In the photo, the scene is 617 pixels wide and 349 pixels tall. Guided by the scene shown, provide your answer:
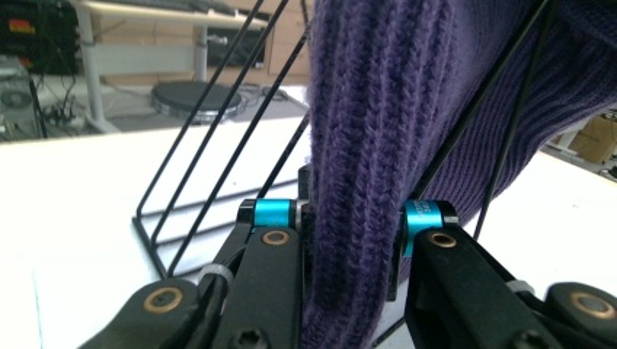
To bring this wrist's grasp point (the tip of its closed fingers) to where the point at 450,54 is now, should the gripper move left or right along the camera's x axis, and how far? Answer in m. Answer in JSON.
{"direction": "right", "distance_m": 0.022}

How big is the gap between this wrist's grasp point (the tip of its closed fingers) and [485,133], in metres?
0.073

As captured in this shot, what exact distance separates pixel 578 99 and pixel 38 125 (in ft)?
5.601

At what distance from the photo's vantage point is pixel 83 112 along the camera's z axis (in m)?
1.716

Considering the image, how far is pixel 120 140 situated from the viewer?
1.041 feet

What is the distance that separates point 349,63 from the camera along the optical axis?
6.8 cm

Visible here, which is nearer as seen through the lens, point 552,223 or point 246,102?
point 552,223

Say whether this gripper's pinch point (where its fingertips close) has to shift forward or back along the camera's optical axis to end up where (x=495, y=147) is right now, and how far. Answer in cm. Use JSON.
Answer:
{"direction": "forward", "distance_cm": 2.7}

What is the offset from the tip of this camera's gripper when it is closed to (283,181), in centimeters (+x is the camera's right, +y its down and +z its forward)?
(-3.4, -0.1, 19.1)

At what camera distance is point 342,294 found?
0.082 metres

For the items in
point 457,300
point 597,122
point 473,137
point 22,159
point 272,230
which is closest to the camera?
point 457,300

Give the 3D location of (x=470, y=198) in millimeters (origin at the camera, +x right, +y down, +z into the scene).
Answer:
(81, 12, 157)

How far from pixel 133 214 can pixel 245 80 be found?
9.407 feet

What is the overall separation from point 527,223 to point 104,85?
8.398ft

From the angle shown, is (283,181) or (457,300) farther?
(283,181)

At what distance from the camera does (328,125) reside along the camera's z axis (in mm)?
73

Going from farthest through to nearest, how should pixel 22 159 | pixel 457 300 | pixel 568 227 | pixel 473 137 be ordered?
pixel 568 227, pixel 22 159, pixel 473 137, pixel 457 300

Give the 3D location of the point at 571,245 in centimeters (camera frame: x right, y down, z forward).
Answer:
(25.4, 6.9, 30.4)

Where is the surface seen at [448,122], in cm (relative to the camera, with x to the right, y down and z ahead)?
(4.0, -1.5, 9.1)

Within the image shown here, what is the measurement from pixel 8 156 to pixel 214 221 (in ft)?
0.624

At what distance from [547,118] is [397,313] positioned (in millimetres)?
135

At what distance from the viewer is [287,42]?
9.690 feet

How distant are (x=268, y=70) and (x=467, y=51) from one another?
3090 millimetres

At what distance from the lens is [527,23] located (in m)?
0.089

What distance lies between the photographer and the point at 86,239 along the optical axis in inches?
7.95

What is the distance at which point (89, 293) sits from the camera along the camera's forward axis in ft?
0.560
